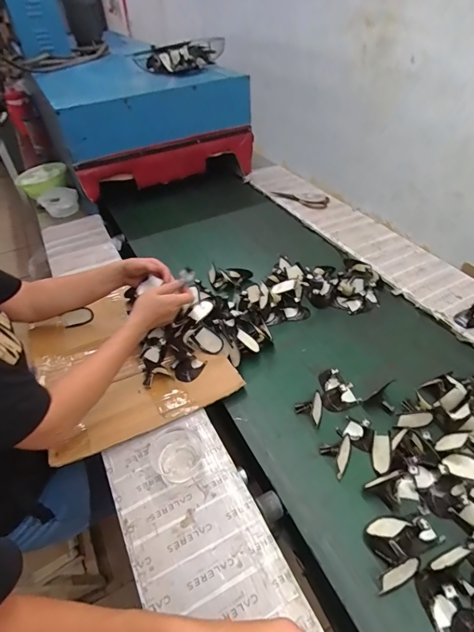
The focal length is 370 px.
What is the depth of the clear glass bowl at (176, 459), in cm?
63.1
